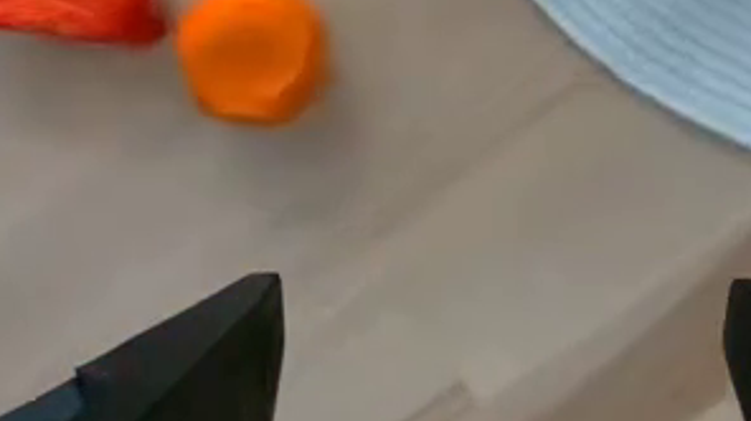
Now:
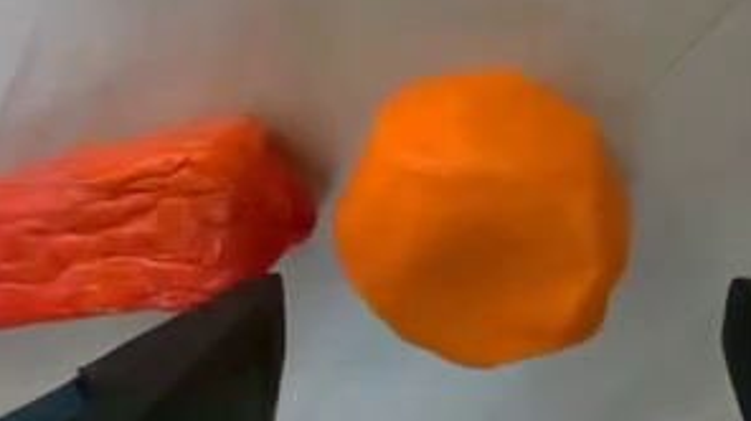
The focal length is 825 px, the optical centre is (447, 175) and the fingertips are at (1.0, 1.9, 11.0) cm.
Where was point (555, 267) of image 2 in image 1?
[280, 63]
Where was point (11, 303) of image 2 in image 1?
out of view
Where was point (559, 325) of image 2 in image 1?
[272, 98]
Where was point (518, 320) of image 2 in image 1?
[254, 91]
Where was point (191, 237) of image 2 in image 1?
out of view
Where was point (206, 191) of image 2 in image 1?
out of view
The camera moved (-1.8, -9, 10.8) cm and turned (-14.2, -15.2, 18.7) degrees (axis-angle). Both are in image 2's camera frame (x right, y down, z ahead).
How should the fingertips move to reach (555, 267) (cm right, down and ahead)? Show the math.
In image 1: (280, 63)
Lens distortion: small
Without the rotation = (280, 63) rotated by (14.2, 15.2, -18.7) degrees = (433, -122)
Shift in y = -122 - 267 = -389 px
Pixels from centre = -122 - 175 = -297 px
Depth = (focal length × move down - pixels from centre × move ahead) / shift = (825 × (-9) - (-297) × 10.8) / (-389) = (-7425 - (-3207.6)) / (-389) = -4217.4 / (-389) = 10.8 cm
Right of the camera = (x - centre x) × depth / focal length = (555 - 447) × 10.8 / 825 = 1.4 cm
Down from the camera = (y - centre y) × depth / focal length = (267 - 175) × 10.8 / 825 = 1.2 cm
From the fingertips = (right, down, depth) - fingertips = (1.4, 1.2, 10.8) - (1.0, 1.9, 11.0) = (0.4, -0.7, -0.2) cm
Between the fingers? yes
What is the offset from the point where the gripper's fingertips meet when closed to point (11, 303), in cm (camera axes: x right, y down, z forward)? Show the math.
In image 1: out of view, so can't triangulate
Depth by eye ≈ 13.4 cm
Right of the camera = (x - centre x) × depth / focal length = (11 - 447) × 13.4 / 825 = -7.1 cm
Down from the camera = (y - centre y) × depth / focal length = (303 - 175) × 13.4 / 825 = 2.1 cm
From the fingertips = (right, down, depth) - fingertips = (-7.1, 2.1, 13.4) - (1.0, 1.9, 11.0) = (-8.1, 0.2, 2.4) cm
Between the fingers? no
